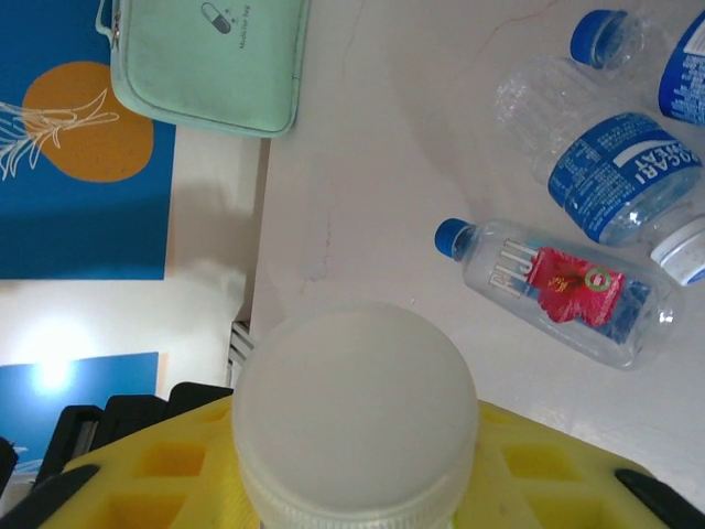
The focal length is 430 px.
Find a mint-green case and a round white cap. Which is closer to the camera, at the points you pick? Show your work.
Mint-green case: at (216, 63), depth ≈ 53.4 cm
Round white cap: at (356, 412), depth ≈ 6.3 cm
Compare the depths: 6.3 < 53.4
Closer: round white cap
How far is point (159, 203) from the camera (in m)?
0.67
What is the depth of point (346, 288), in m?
0.51
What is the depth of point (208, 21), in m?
0.52
